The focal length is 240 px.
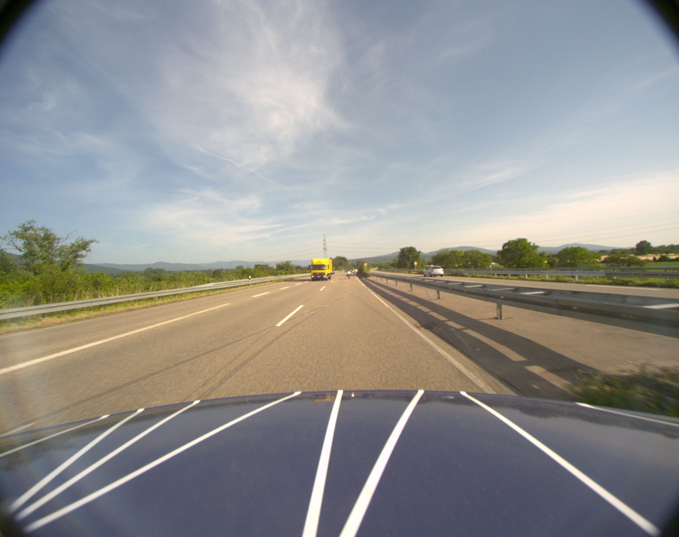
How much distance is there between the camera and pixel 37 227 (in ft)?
106

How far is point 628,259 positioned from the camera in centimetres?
6081

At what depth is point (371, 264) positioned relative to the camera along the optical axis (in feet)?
187

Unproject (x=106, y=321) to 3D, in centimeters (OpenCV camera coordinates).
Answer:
(-953, 202, 970)

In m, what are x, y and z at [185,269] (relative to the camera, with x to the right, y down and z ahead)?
(-16.41, -0.12, 25.26)

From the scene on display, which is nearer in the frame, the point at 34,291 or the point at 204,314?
the point at 204,314

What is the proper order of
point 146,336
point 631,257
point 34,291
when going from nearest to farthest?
point 146,336 < point 34,291 < point 631,257

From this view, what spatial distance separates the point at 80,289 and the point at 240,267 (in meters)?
28.0

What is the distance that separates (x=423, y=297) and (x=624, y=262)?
3432 inches

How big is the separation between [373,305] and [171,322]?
310 inches

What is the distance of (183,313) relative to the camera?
10.1 meters

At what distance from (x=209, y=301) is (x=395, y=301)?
11470 millimetres

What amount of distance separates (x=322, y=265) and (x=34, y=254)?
39.7 m

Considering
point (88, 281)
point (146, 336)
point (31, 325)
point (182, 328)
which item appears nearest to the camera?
point (146, 336)

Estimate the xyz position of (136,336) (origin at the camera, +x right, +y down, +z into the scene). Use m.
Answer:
(-5.57, 1.78, 6.50)

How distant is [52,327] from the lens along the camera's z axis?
8.52 m

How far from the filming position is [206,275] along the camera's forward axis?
28.3 meters

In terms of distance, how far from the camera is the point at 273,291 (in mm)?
19165

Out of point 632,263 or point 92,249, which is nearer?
point 92,249

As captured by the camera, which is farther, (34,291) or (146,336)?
(34,291)

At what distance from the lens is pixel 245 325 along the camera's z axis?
750cm

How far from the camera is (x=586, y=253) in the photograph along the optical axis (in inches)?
2726

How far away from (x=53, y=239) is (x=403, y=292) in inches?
2018
